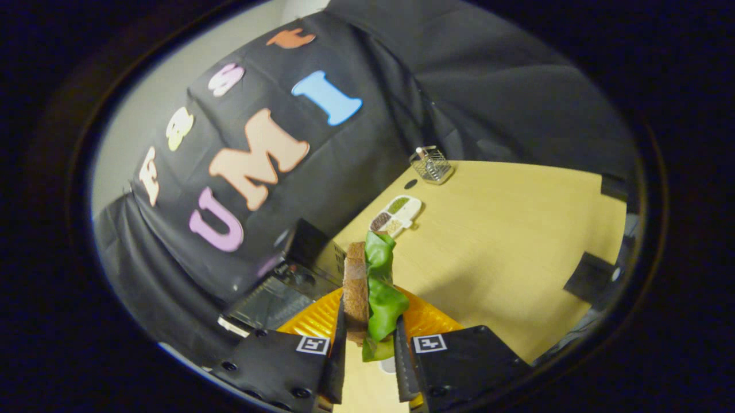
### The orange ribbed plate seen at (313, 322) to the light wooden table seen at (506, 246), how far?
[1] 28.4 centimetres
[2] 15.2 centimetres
[1] 28.4 centimetres

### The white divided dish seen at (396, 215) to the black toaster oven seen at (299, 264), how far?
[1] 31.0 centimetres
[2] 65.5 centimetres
[1] 31.0 centimetres

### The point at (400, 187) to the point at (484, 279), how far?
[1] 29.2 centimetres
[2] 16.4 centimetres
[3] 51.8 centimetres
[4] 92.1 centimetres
[3] 51.8 centimetres

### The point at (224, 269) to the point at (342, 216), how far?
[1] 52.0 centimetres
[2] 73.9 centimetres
[2] 73.9 centimetres

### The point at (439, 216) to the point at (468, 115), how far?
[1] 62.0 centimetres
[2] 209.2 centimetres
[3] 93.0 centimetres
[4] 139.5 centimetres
[1] 62.0 centimetres

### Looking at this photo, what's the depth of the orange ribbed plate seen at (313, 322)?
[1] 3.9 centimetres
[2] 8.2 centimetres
[2] 8.2 centimetres

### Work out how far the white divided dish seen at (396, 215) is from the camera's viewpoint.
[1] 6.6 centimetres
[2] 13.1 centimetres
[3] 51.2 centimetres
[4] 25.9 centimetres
[3] 51.2 centimetres

